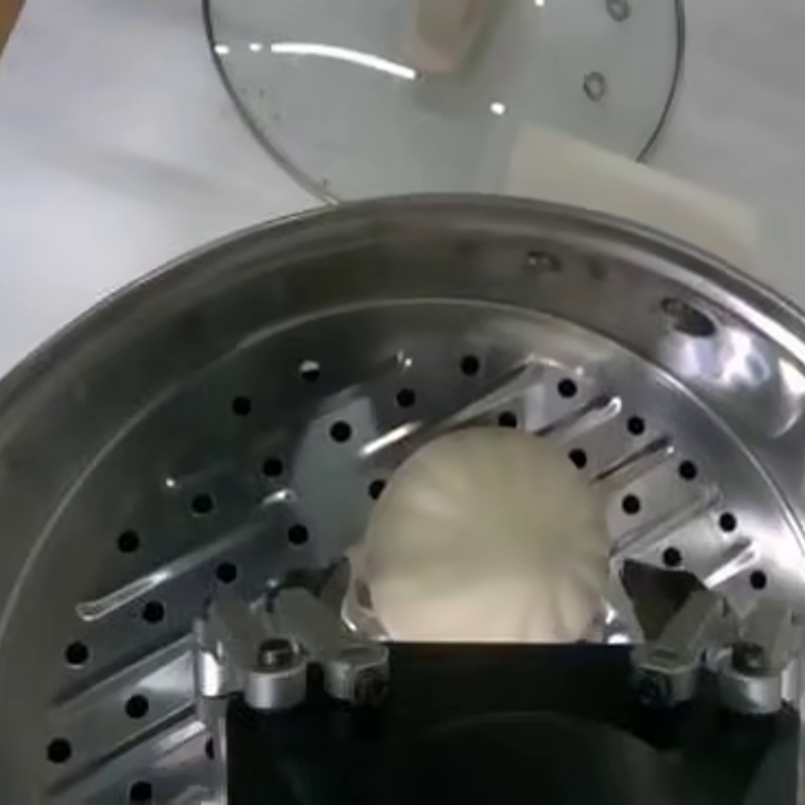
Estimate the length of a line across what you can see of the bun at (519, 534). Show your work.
Physical size ≈ 7.3 cm
Edge pixels: (364, 534), (609, 534)
Size in the image = 609 - 364 = 245 px
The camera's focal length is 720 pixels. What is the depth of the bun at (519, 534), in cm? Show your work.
Depth = focal length * physical size / size in the image = 720 * 7.3 / 245 = 21.5 cm
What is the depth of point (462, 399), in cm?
24.8
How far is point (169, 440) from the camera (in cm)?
22.8
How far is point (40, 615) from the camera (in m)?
0.215
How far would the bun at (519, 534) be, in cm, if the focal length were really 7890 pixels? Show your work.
Depth = focal length * physical size / size in the image = 7890 * 7.3 / 245 = 235.1 cm
